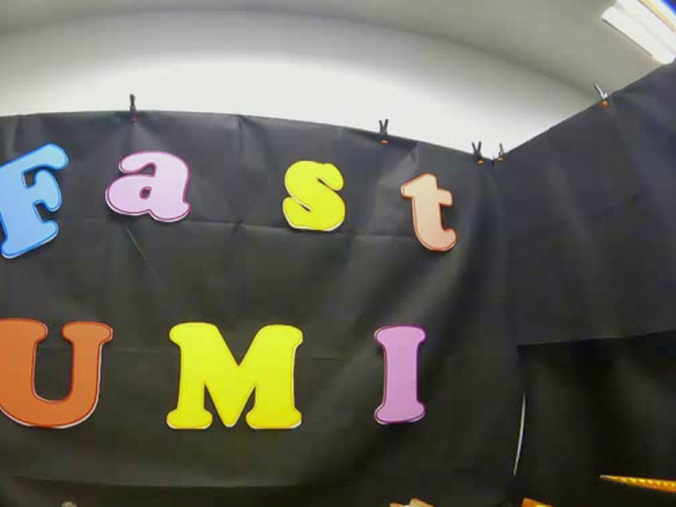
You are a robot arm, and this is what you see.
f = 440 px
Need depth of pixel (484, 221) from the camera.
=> 131.9cm
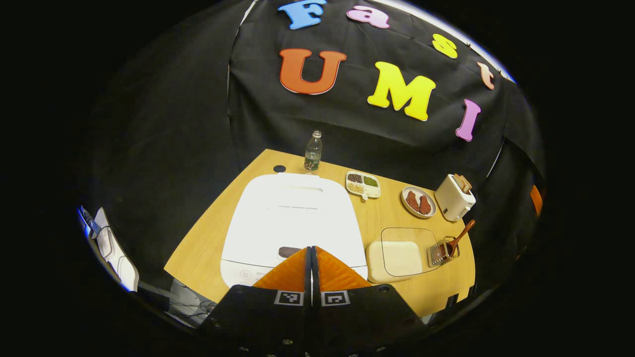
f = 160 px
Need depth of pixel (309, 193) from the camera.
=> 29.8cm
